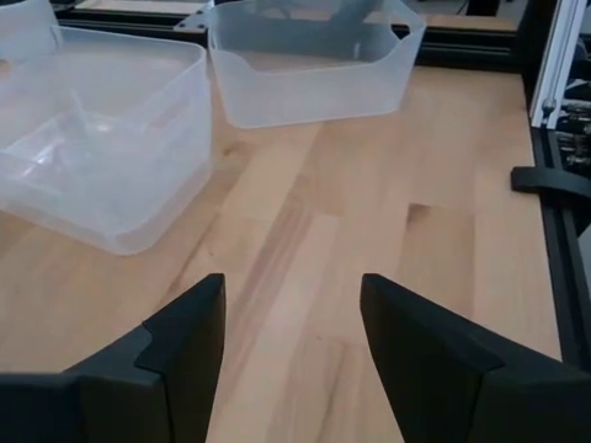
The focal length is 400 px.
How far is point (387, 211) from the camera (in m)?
0.306
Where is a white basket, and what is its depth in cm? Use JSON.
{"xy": [305, 54], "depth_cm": 50.2}
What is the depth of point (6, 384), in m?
0.036
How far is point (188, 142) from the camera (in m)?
0.308
